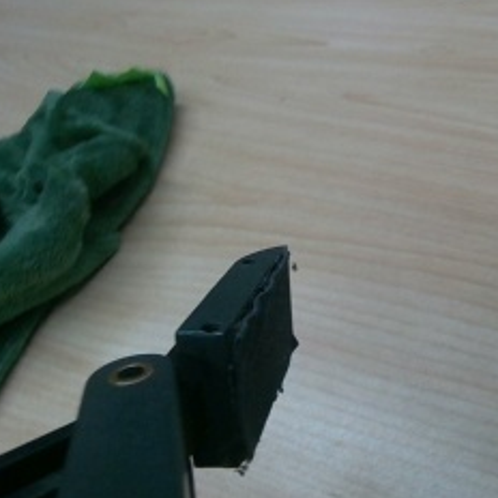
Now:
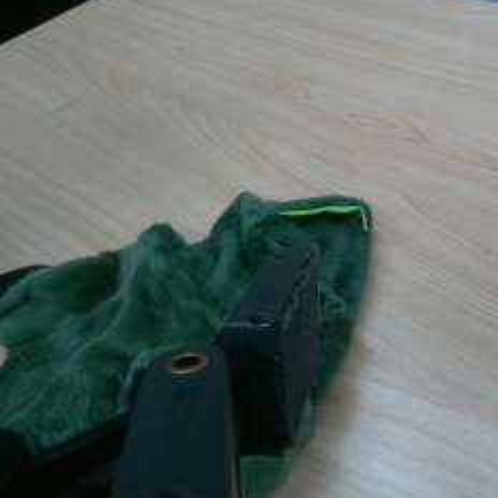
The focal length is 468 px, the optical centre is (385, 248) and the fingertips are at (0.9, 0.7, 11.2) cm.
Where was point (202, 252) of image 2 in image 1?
[11, 144]
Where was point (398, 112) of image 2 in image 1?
[209, 22]
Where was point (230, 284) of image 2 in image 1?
[39, 162]
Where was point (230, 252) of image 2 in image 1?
[40, 139]
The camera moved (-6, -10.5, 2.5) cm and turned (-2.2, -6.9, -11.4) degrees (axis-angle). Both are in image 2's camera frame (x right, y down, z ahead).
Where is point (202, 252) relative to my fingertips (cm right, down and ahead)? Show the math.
Same point in image 1: (11, 144)
Lens distortion: small
Without the rotation = (11, 144) rotated by (2.2, 6.9, 11.4) degrees = (118, 72)
Parallax in y = 72 - 252 = -180 px
Pixels from centre = 72 - 248 = -176 px
Depth = (focal length · move down - pixels from centre · move ahead) / parallax = (468 · (-10.5) - (-176) · 2.5) / (-180) = (-4914 - (-440)) / (-180) = -4474 / (-180) = 24.9 cm
Right of the camera = (x - centre x) · depth / focal length = (202 - 385) · 24.9 / 468 = -9.7 cm
Down from the camera = (y - centre y) · depth / focal length = (252 - 248) · 24.9 / 468 = 0.2 cm
Offset = (right, down, depth) - fingertips = (-9.7, 0.2, 24.9) - (0.9, 0.7, 11.2) = (-10.6, -0.5, 13.7) cm
Between the fingers? no
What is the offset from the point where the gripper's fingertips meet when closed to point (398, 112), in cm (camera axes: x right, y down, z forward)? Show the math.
Same point in image 1: (209, 22)
Lens distortion: small
Without the rotation = (209, 22) rotated by (2.2, 6.9, 11.4) degrees = (316, -18)
Parallax in y = -18 - 112 = -130 px
Pixels from centre = -18 - 248 = -266 px
Depth = (focal length · move down - pixels from centre · move ahead) / parallax = (468 · (-10.5) - (-266) · 2.5) / (-130) = (-4914 - (-665)) / (-130) = -4249 / (-130) = 32.7 cm
Right of the camera = (x - centre x) · depth / focal length = (398 - 385) · 32.7 / 468 = 0.9 cm
Down from the camera = (y - centre y) · depth / focal length = (112 - 248) · 32.7 / 468 = -9.5 cm
Offset = (right, down, depth) - fingertips = (0.9, -9.5, 32.7) - (0.9, 0.7, 11.2) = (0.0, -10.2, 21.5) cm
Between the fingers? no
